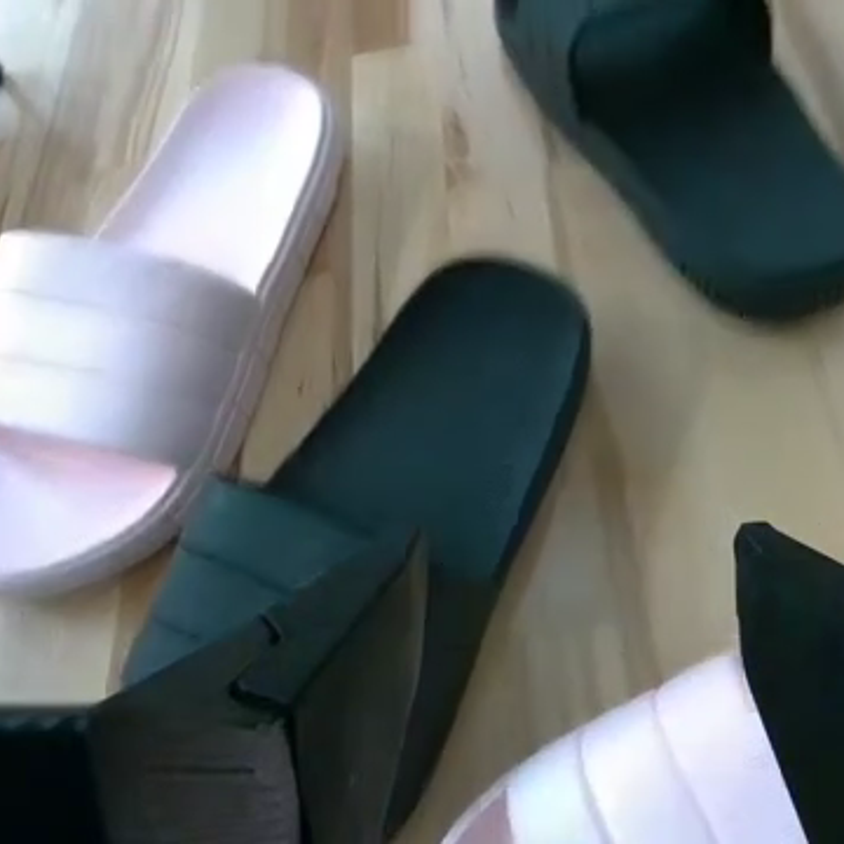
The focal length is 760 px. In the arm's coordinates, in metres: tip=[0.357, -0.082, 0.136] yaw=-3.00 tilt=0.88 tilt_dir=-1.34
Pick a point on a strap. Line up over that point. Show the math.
Strap: pixel (706, 751)
Where the gripper would land: (607, 708)
Error right in the image: about 0.024 m
Error up in the image: about -0.013 m
Image right, in the arm's axes = (cos(yaw), sin(yaw)) = (cos(-3.00), sin(-3.00)) = (-0.990, -0.141)
Image up, in the arm's axes = (-sin(yaw), cos(yaw)) = (0.141, -0.990)
Move = error right * image right + error up * image up = 0.024 * (-0.990, -0.141) + (-0.013) * (0.141, -0.990) = (-0.026, 0.009) m
New position = tip + move = (0.357, -0.082) + (-0.026, 0.009) = (0.331, -0.073) m
Length of the move = sqrt((-0.026)^2 + 0.009^2) = 0.028 m
Lined up to begin with (within 0.02 m)? 0.028 >= 0.02, so no
